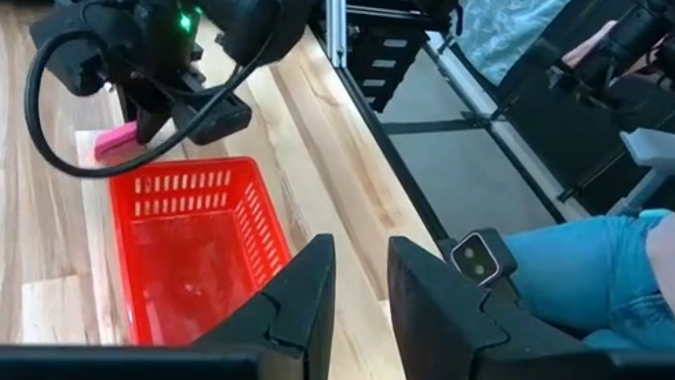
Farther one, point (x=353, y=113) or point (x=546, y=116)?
point (x=546, y=116)
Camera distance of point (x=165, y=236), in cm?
36.2
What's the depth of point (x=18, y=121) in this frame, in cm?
37.9
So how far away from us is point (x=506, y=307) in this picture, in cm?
7.0
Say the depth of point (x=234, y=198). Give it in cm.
38.7
